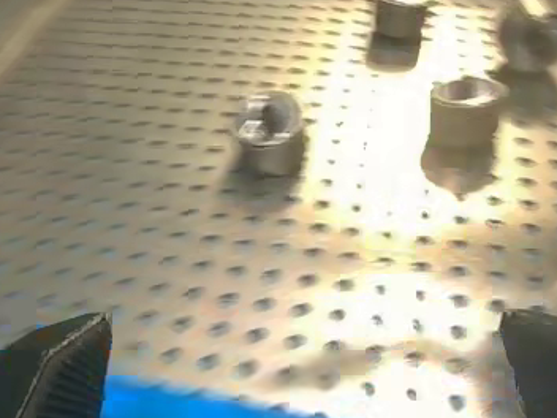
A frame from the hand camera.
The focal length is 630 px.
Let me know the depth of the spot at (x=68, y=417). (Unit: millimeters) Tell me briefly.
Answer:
About 79 millimeters from the camera.
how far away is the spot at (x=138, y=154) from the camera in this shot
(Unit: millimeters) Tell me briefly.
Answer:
Close to 318 millimeters.
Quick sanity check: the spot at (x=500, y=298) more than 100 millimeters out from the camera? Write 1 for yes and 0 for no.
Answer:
1
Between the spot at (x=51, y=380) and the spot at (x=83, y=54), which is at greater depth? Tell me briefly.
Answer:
The spot at (x=83, y=54).
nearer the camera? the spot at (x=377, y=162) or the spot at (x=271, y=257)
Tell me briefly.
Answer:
The spot at (x=271, y=257), by the look of it.
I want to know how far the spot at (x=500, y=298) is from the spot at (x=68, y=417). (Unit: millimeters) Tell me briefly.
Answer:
Approximately 206 millimeters.
